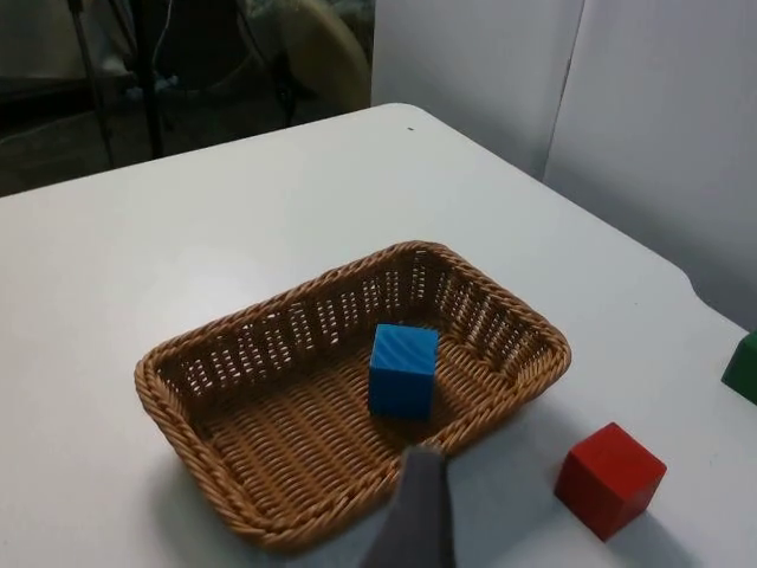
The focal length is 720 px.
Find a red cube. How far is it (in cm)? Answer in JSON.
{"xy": [609, 478], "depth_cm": 48.8}
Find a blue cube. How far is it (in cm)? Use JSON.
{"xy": [403, 369], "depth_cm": 53.2}
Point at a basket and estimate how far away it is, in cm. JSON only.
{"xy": [151, 385], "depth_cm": 50.3}
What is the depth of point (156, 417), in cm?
48.3
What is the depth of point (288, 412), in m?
0.56
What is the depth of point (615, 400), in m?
0.61
